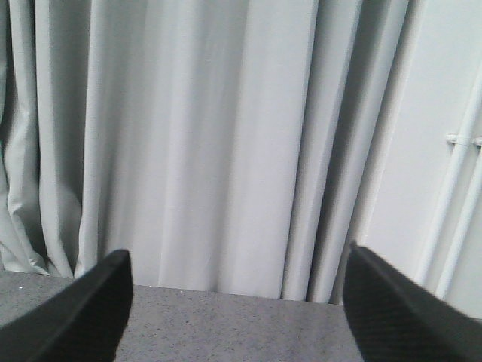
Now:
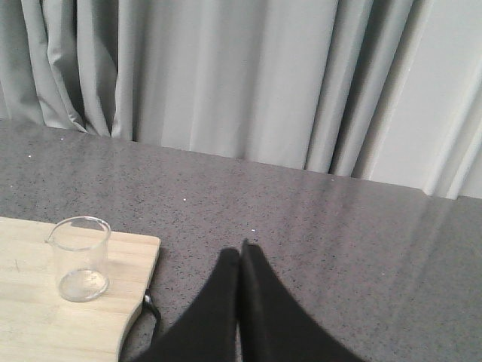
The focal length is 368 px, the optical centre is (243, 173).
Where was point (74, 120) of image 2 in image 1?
[35, 263]
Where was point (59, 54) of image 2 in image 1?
[19, 203]
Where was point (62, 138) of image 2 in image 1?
[20, 287]
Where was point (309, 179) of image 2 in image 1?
[285, 312]
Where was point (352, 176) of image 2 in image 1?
[331, 300]
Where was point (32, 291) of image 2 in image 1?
out of view
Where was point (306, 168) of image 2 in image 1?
[282, 296]
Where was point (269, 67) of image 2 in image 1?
[238, 200]
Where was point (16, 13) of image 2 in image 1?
out of view
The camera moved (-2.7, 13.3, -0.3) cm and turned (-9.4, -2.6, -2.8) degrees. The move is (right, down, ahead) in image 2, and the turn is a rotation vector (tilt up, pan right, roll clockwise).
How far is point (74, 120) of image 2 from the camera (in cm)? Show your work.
Same point in image 1: (35, 263)
Lens distortion: small
Corrected for the turn = (35, 263) rotated by (9.4, 2.6, 2.8) degrees = (59, 190)
Shift in y = 190 - 120 = 70 px
Pixels from centre = 190 - 173 = 17 px
Depth = (focal length * move down - pixels from centre * move ahead) / shift = (368 * 13.3 - 17 * (-0.3)) / 70 = (4894.4 - (-5.1)) / 70 = 4899.5 / 70 = 70.0 cm
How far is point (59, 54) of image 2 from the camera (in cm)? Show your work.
Same point in image 1: (19, 203)
Lens distortion: small
Corrected for the turn = (19, 203) rotated by (9.4, 2.6, 2.8) degrees = (41, 132)
Shift in y = 132 - 54 = 78 px
Pixels from centre = 132 - 173 = -41 px
Depth = (focal length * move down - pixels from centre * move ahead) / shift = (368 * 13.3 - (-41) * (-0.3)) / 78 = (4894.4 - 12.3) / 78 = 4882.1 / 78 = 62.6 cm
